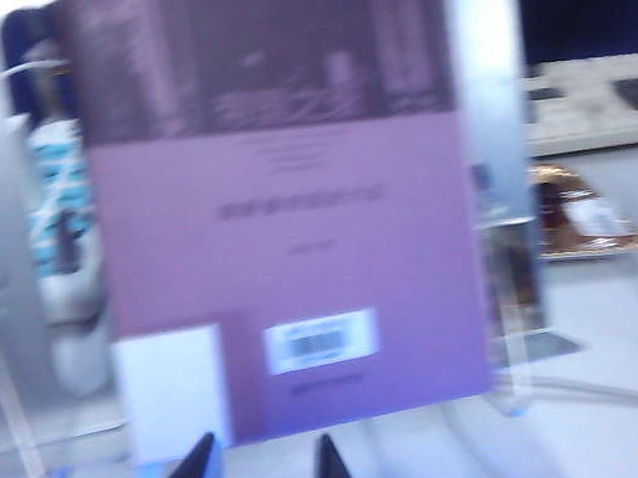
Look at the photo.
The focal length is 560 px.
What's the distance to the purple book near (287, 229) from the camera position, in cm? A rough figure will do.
It's roughly 21 centimeters from the lens.

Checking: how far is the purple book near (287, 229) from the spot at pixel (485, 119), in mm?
~124 millimeters

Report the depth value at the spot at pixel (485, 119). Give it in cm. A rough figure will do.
I'd say 27 centimeters.

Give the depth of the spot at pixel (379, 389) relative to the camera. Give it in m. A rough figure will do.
Close to 0.22 meters.

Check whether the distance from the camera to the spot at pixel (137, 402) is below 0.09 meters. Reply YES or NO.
NO

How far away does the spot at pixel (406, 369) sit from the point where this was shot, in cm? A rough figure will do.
Approximately 22 centimeters.

